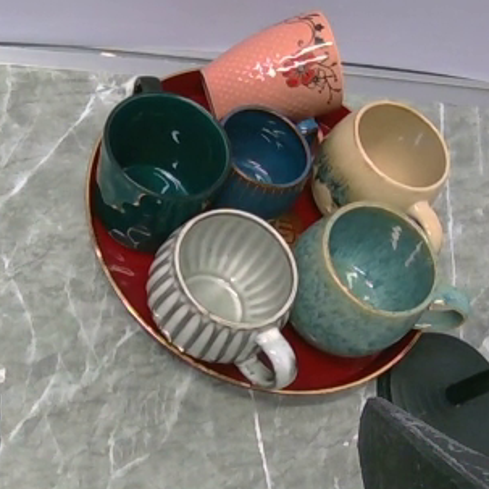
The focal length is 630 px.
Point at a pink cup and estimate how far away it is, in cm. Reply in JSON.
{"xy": [286, 70], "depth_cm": 49.2}
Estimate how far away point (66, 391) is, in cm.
43.6
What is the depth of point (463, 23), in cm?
61.5
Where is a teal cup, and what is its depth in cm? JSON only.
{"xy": [371, 288], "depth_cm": 49.8}
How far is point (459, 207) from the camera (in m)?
0.610
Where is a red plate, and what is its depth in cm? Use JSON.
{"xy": [325, 373], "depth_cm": 48.3}
